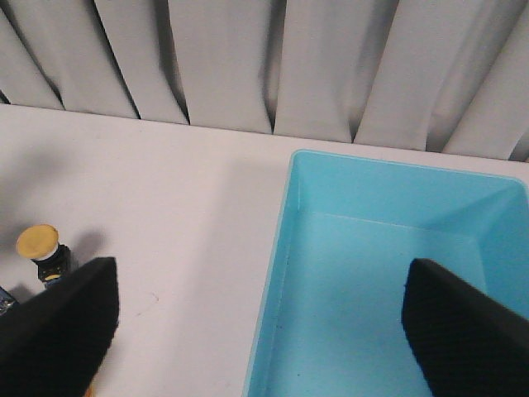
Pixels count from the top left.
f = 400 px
I need to line up with the yellow button located at column 37, row 240. How far sideways? Use inches. No need to be exact.
9 in left

How far in the gripper's pointing direction does the yellow button located at column 37, row 240 lie beyond the fingertips? Use inches. No need to be exact.
10 in

